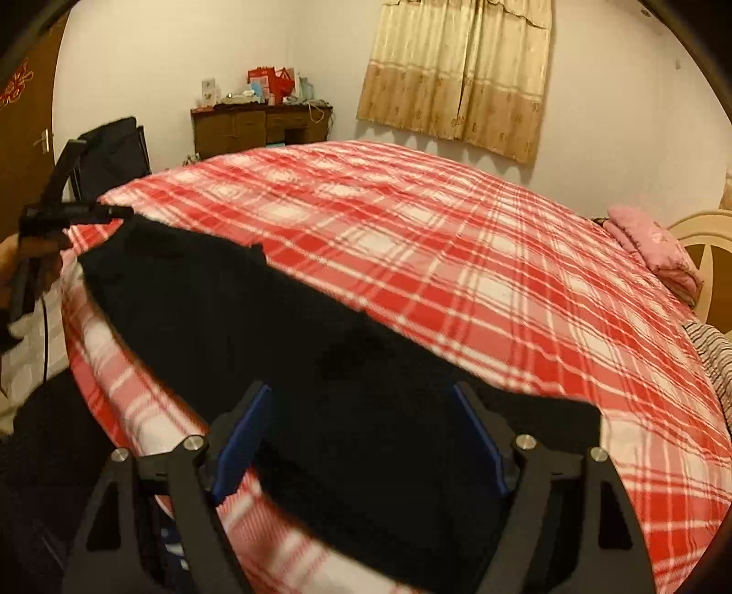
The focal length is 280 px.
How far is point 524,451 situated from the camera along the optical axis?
64 millimetres

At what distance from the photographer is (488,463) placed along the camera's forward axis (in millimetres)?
68

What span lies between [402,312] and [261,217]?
245mm

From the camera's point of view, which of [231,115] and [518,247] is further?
[231,115]

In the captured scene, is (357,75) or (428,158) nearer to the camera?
(428,158)

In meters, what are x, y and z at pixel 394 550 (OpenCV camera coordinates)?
(0.018, 0.119, 0.104)

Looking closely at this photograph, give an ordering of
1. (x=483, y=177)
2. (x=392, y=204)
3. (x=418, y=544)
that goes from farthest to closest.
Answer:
(x=483, y=177)
(x=392, y=204)
(x=418, y=544)

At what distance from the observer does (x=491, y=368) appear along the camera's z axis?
8.28 inches

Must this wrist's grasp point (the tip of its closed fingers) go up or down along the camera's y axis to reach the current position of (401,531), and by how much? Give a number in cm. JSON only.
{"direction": "down", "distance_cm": 7.3}

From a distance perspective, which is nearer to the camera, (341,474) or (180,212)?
(341,474)

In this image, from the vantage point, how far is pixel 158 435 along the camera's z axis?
0.153 metres

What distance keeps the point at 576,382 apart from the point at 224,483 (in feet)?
0.925

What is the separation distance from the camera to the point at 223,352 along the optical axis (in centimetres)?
18.4

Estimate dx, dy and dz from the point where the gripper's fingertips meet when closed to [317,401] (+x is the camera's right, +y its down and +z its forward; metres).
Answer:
(-0.026, 0.016, 0.034)

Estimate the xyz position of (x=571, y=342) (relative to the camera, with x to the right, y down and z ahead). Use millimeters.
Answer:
(240, 31, 250)

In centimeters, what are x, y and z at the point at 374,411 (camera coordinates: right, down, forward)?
(1.0, 5.7, 15.9)

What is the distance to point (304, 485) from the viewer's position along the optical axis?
0.131 metres

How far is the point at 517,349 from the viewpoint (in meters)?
0.231

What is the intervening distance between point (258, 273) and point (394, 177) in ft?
1.752

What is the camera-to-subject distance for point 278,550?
0.111 meters

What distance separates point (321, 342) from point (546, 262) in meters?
0.418

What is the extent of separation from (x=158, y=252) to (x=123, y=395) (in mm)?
168

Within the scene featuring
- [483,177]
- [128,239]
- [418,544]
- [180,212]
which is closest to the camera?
[418,544]

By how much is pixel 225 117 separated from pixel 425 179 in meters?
1.728

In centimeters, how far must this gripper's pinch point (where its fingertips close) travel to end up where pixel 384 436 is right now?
4.0

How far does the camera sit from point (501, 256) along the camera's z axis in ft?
1.250

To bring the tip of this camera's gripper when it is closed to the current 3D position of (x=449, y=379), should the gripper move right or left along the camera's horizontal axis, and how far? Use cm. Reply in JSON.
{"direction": "right", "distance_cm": 6.1}
